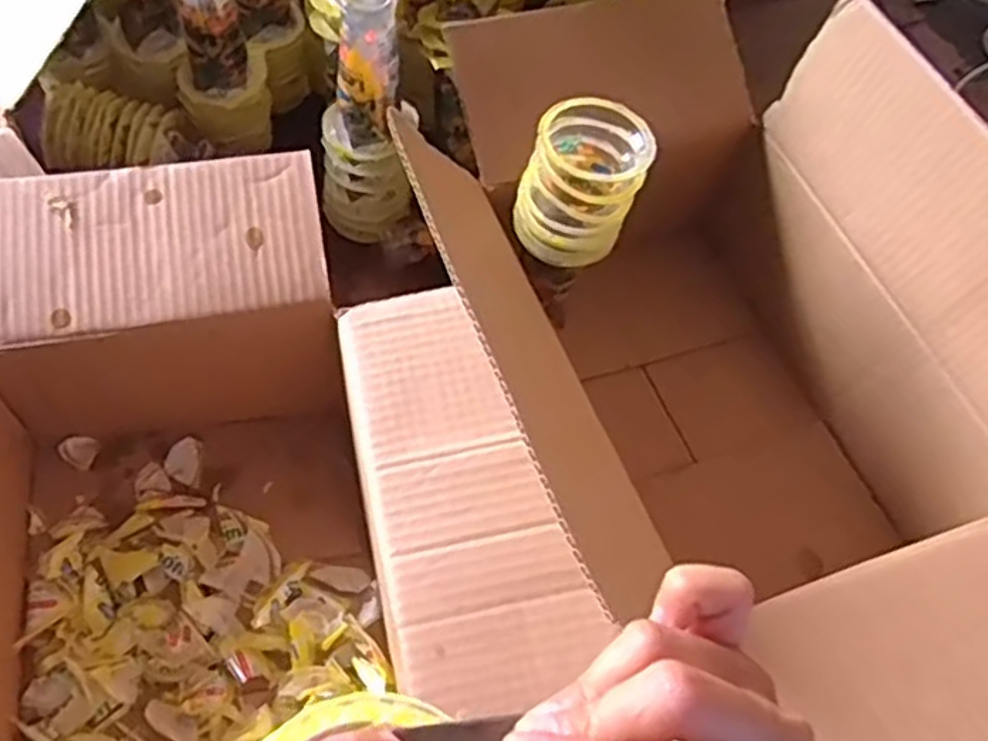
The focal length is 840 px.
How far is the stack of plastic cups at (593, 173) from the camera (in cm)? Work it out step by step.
Opposite edges: (614, 101), (543, 265)
Physical size ≈ 11.9 cm
Size in pixels = √((614 − 543)² + (265 − 101)²) = 179 px
Depth = focal length × physical size / size in pixels = 840 × 11.9 / 179 = 55.8 cm
